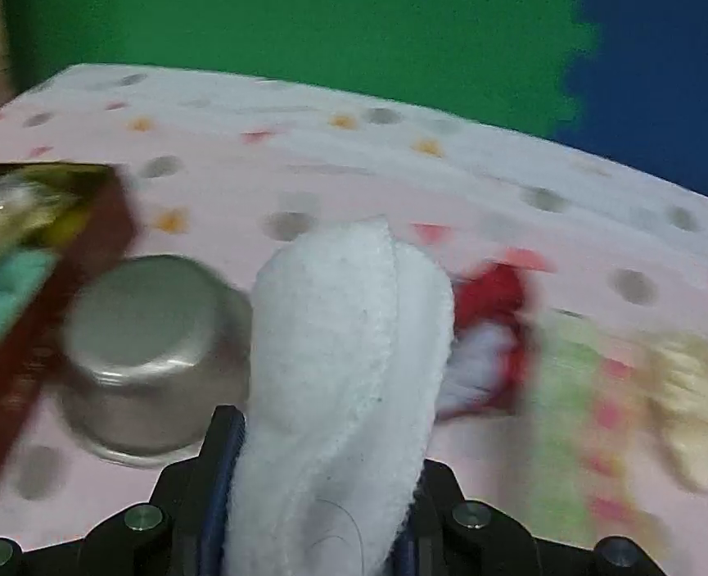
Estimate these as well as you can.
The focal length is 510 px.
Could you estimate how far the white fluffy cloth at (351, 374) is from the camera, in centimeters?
9.0 cm.

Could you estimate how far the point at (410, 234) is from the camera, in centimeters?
34.5 cm.

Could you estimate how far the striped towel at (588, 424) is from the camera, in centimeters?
21.1 cm.

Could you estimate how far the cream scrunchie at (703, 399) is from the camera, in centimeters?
22.3 cm.

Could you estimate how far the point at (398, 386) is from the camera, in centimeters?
9.1 cm.

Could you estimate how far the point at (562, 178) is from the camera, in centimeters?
40.6 cm.

